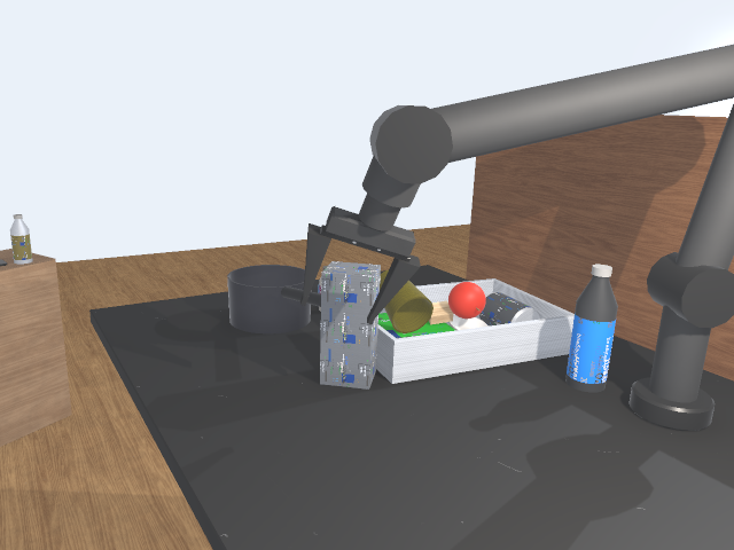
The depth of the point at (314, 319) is 127.5 cm.
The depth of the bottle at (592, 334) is 96.4 cm.
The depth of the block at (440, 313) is 115.8 cm.
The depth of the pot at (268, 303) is 116.6 cm.
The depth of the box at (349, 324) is 94.5 cm.
